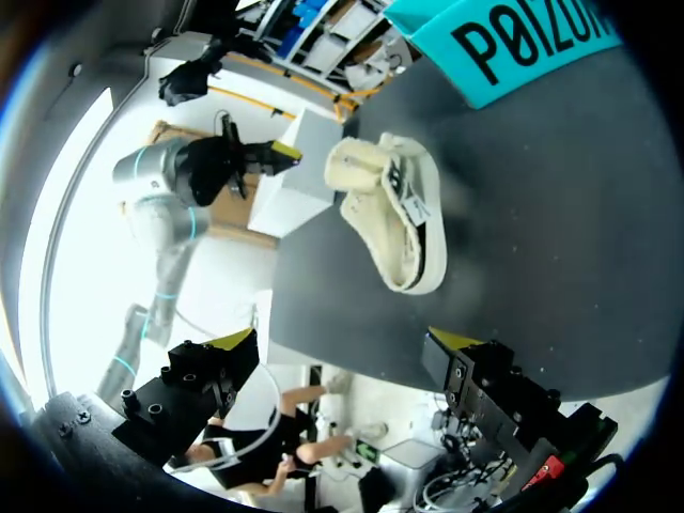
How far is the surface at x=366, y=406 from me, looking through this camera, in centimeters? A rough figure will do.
120

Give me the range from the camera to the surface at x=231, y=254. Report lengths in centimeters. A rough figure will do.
149

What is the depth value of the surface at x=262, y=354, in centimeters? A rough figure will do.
119

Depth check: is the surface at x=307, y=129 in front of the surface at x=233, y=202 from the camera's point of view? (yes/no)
yes

